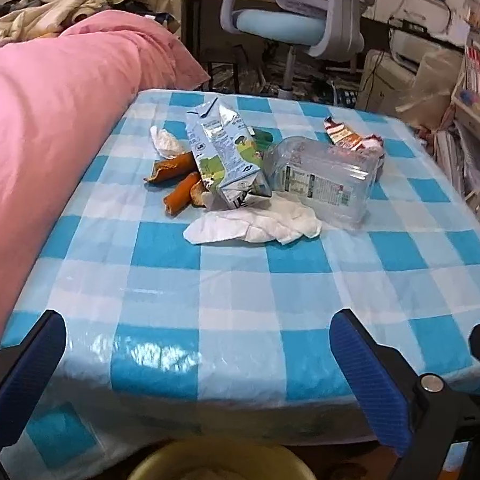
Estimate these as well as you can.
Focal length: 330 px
<question>Is the crushed milk carton located at x=224, y=152 too wide to go between the gripper's fingers at their full opening of 2 inches? Return a boolean.</question>
<answer>true</answer>
<question>Tell me the move, in the camera's own directions (left/right, up/down, forward/back), that brings the crushed milk carton located at x=224, y=152 to where the white tissue located at x=251, y=224 is. [inches]</question>
<answer>right 1 inch, then down 3 inches, then back 1 inch</answer>
